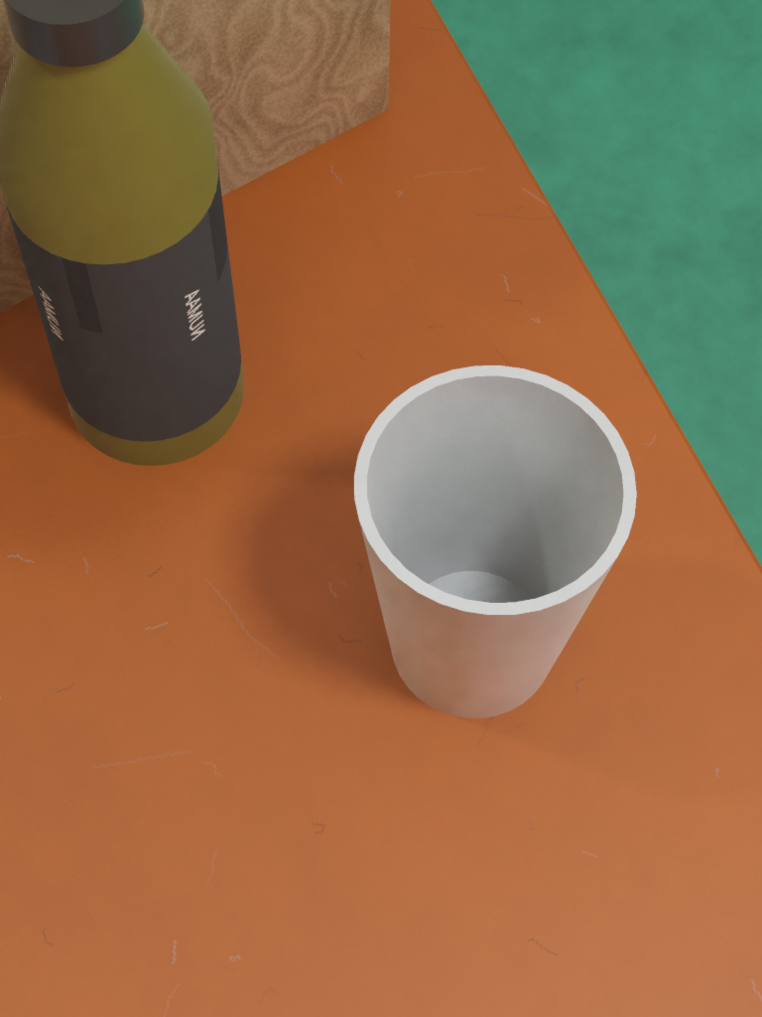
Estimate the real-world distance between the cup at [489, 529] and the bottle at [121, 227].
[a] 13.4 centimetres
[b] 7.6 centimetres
a
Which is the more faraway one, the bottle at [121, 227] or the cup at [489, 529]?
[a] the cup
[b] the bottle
a
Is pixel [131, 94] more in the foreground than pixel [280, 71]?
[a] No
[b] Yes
b
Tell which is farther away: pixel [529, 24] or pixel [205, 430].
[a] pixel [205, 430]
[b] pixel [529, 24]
b
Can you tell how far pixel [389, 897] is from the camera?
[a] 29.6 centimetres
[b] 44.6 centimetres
b
